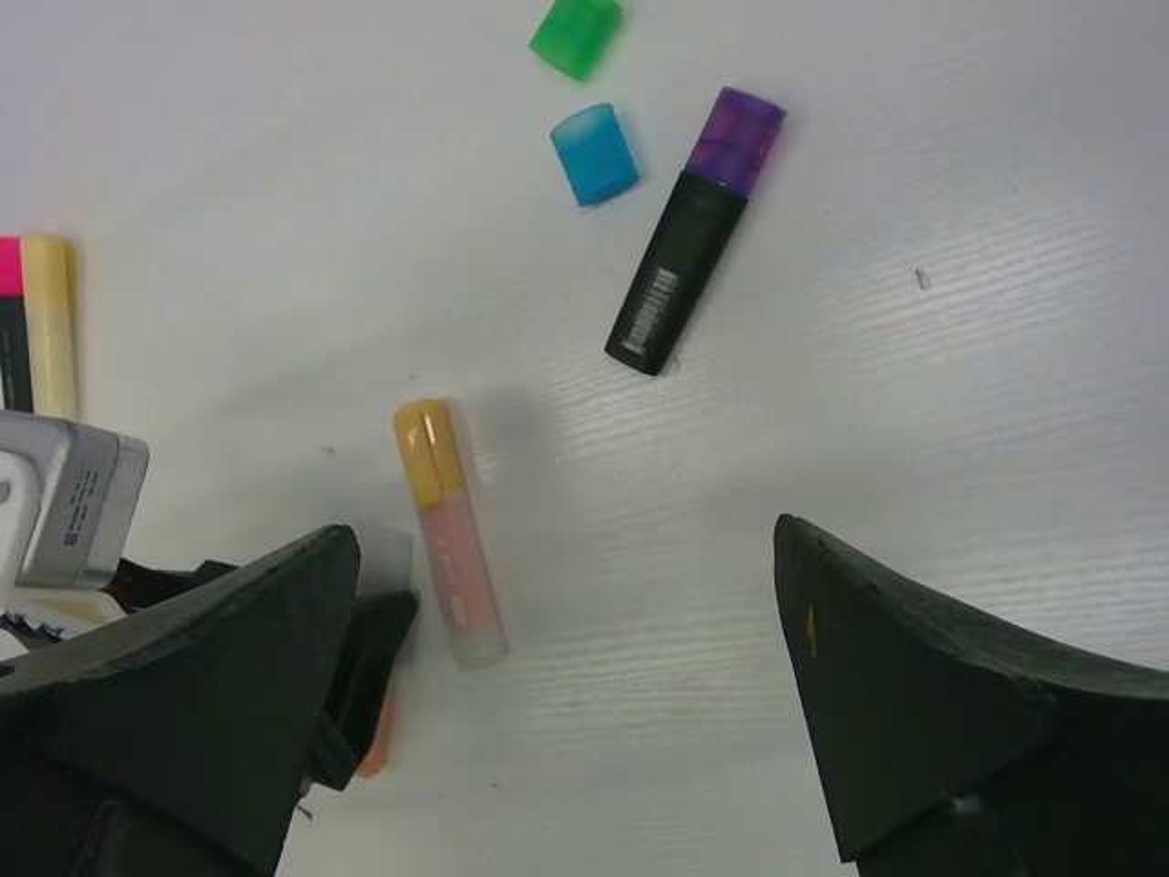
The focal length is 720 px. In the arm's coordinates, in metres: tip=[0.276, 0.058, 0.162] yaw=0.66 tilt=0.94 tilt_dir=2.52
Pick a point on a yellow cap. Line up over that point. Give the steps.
Yellow cap: at (428, 448)
Where the gripper would land: (707, 495)
Offset right in the picture ≈ -0.114 m
Offset up in the picture ≈ 0.020 m
Picture right, in the arm's axes = (cos(yaw), sin(yaw)) = (cos(0.66), sin(0.66)) = (0.790, 0.613)
Picture up, in the arm's axes = (-sin(yaw), cos(yaw)) = (-0.613, 0.790)
Move = offset right × picture right + offset up × picture up = -0.114 × (0.790, 0.613) + 0.020 × (-0.613, 0.790) = (-0.102, -0.054) m
Target = tip + move = (0.276, 0.058) + (-0.102, -0.054) = (0.174, 0.004) m
Distance to move = √((-0.102)² + (-0.054)²) = 0.115 m
Lined up before moving (within 0.02 m)? 0.115 ≥ 0.02, so no
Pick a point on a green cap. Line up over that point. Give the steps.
Green cap: at (578, 28)
Where the gripper would land: (707, 495)
Offset right in the picture ≈ -0.042 m
Offset up in the picture ≈ 0.179 m
Picture right, in the arm's axes = (cos(yaw), sin(yaw)) = (cos(0.66), sin(0.66)) = (0.790, 0.613)
Picture up, in the arm's axes = (-sin(yaw), cos(yaw)) = (-0.613, 0.790)
Move = offset right × picture right + offset up × picture up = -0.042 × (0.790, 0.613) + 0.179 × (-0.613, 0.790) = (-0.143, 0.116) m
Target = tip + move = (0.276, 0.058) + (-0.143, 0.116) = (0.133, 0.174) m
Distance to move = √((-0.143)² + 0.116²) = 0.184 m
Lined up before moving (within 0.02 m)? 0.184 ≥ 0.02, so no
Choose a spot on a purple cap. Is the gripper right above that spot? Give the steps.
Purple cap: at (744, 123)
Where the gripper would land: (707, 495)
Offset right in the picture ≈ 0.021 m
Offset up in the picture ≈ 0.131 m
Picture right, in the arm's axes = (cos(yaw), sin(yaw)) = (cos(0.66), sin(0.66)) = (0.790, 0.613)
Picture up, in the arm's axes = (-sin(yaw), cos(yaw)) = (-0.613, 0.790)
Move = offset right × picture right + offset up × picture up = 0.021 × (0.790, 0.613) + 0.131 × (-0.613, 0.790) = (-0.064, 0.116) m
Target = tip + move = (0.276, 0.058) + (-0.064, 0.116) = (0.212, 0.174) m
Distance to move = √((-0.064)² + 0.116²) = 0.132 m
Lined up (within 0.02 m)? 0.132 ≥ 0.02, so no
